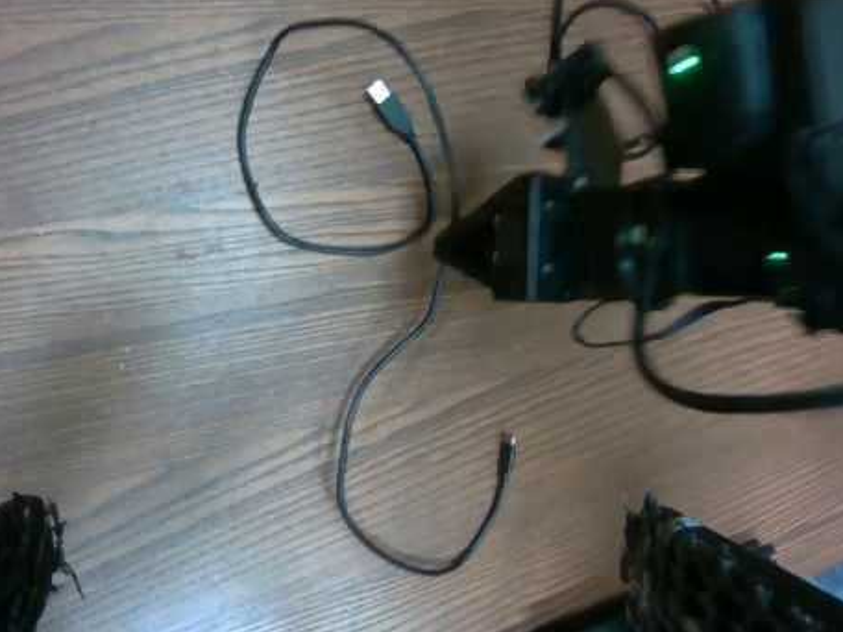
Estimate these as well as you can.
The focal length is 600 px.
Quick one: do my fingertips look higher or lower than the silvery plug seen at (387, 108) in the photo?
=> lower
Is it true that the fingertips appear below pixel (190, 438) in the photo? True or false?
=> true
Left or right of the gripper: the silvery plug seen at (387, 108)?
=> right
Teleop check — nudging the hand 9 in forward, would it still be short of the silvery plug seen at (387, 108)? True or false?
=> true
